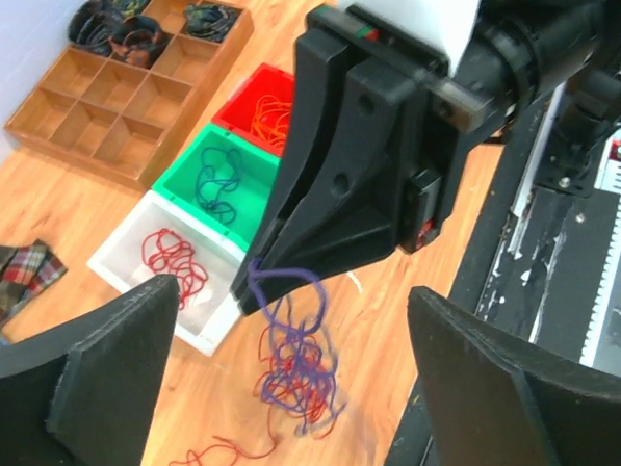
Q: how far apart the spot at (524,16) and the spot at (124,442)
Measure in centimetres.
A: Approximately 21.5 cm
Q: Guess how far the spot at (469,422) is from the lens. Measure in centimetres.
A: Approximately 9.7 cm
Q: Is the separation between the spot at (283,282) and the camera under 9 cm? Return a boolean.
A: False
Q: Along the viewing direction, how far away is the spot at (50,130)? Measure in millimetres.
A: Approximately 708 mm
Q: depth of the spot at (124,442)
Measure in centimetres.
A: Approximately 10.7 cm
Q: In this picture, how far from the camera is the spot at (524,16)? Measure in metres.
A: Approximately 0.192 m
